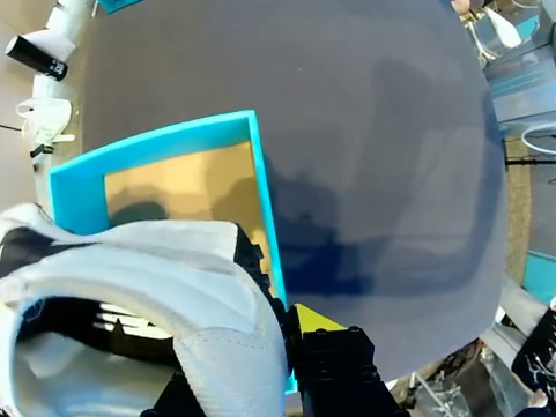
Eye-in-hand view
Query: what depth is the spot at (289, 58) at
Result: 37.7cm
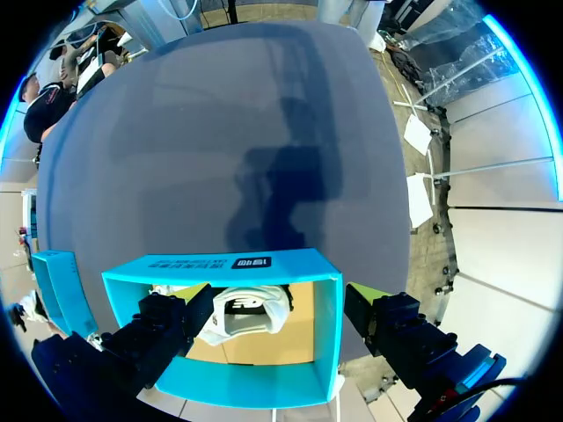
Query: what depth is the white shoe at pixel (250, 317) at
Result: 27.4cm
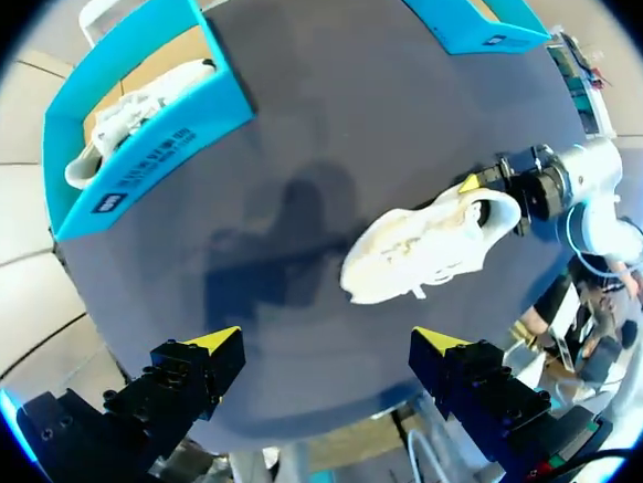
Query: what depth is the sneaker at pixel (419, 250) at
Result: 27.3cm
